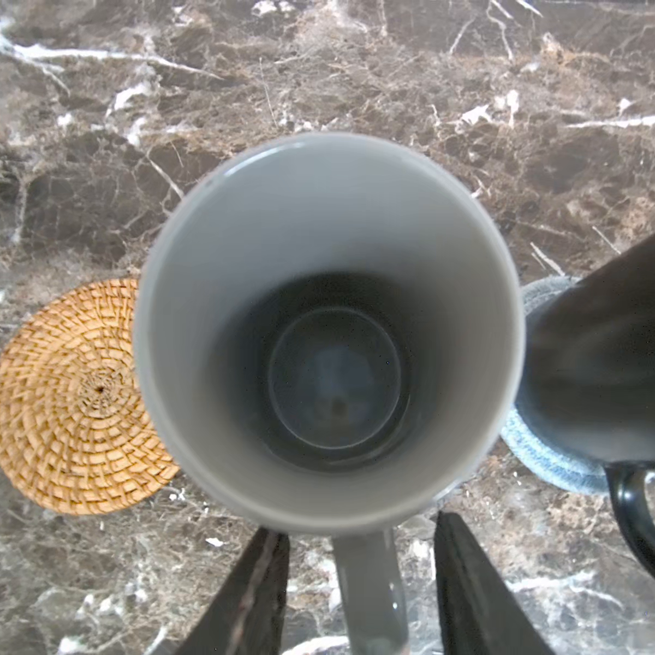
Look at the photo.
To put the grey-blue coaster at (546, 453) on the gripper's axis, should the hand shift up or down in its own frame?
Down.
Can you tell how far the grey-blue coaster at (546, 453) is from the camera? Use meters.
~0.185 m.
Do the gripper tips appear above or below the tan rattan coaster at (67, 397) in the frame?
Below.
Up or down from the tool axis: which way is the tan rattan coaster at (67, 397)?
Down.
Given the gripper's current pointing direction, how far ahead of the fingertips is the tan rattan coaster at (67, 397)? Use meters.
~0.086 m.
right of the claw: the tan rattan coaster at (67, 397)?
No.
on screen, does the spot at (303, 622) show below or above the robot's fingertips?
Below.
